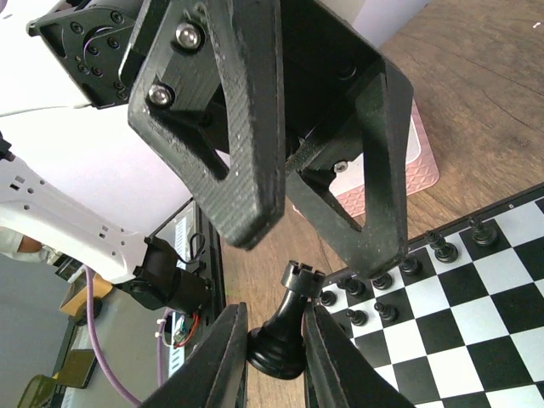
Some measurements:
Weighing the spot at pixel (519, 292) against the spot at pixel (203, 166) for camera distance, the nearer is the spot at pixel (203, 166).
The spot at pixel (454, 272) lies at roughly 29.2 centimeters from the camera.
The distance between the lens and the spot at pixel (279, 320) is 8.7 centimeters.
From the camera's viewpoint, the farther of the spot at pixel (21, 202) and the spot at pixel (430, 377) is the spot at pixel (21, 202).
